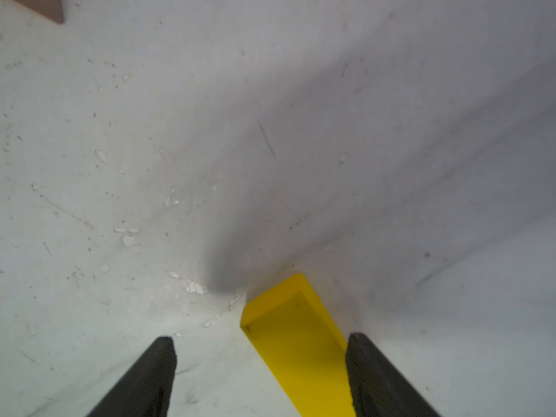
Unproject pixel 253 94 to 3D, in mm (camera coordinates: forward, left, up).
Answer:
(100, 10, 41)

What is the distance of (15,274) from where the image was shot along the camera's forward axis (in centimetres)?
11.9

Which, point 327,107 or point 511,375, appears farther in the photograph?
point 511,375

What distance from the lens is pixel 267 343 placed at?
10.6 cm

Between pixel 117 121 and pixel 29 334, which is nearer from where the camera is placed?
pixel 117 121

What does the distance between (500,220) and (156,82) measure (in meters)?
0.142

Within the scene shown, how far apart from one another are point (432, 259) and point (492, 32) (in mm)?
78

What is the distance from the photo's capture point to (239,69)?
0.098 meters

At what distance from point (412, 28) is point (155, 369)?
5.33 inches

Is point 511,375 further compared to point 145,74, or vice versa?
point 511,375

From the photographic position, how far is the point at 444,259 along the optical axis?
0.113m

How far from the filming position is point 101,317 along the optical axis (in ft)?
0.404

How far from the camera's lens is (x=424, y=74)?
9.8cm

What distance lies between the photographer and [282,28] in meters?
0.095

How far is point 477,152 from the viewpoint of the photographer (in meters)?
0.103

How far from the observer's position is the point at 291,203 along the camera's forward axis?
0.358 ft

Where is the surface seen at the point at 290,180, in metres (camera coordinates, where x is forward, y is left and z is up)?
(0.107, -0.005, 0.011)

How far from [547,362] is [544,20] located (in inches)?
4.83

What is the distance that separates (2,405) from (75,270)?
95 millimetres

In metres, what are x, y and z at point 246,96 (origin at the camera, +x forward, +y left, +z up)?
(0.100, 0.013, 0.040)

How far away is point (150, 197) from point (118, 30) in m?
0.061
